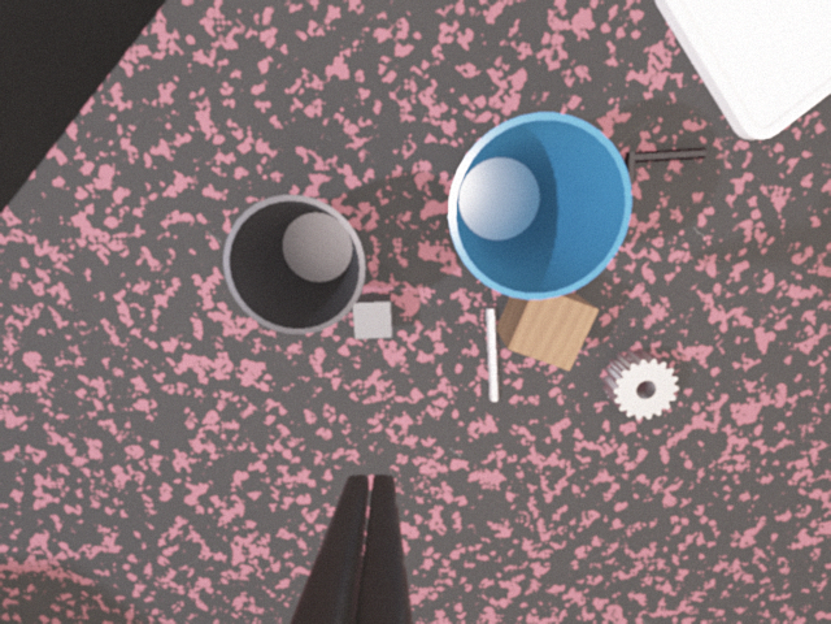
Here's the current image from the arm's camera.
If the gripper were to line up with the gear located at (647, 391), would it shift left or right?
Right, no doubt.
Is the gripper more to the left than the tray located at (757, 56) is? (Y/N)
Y.
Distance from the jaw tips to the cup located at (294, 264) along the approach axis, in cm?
21.8 cm ahead.
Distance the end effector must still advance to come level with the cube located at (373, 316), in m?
The cube located at (373, 316) is 0.198 m ahead.
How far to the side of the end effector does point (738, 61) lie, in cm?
Estimate: 21.7 cm to the right.
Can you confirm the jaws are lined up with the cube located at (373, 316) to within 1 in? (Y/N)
Y.
